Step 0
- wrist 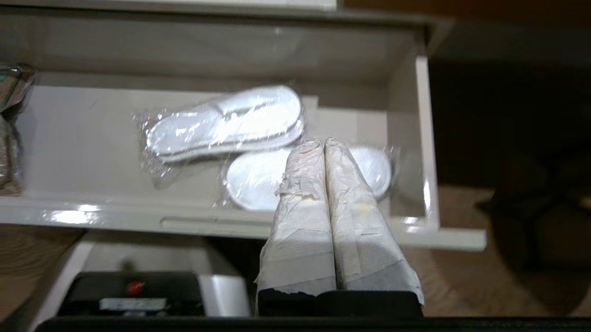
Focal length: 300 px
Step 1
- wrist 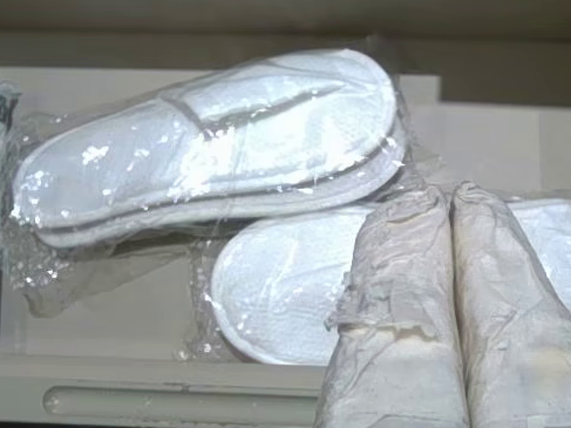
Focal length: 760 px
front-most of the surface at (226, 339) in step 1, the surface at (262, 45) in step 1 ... surface at (226, 339) in step 1
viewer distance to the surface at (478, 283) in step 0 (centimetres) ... 80.5
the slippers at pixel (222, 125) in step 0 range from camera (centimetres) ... 48.6
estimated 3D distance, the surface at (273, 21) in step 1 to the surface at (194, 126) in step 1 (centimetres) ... 10.6
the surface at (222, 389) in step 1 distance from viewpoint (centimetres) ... 32.2
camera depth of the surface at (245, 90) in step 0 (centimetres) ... 54.7
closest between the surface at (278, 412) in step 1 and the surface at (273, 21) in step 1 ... surface at (278, 412) in step 1
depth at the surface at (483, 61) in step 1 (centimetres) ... 53.8
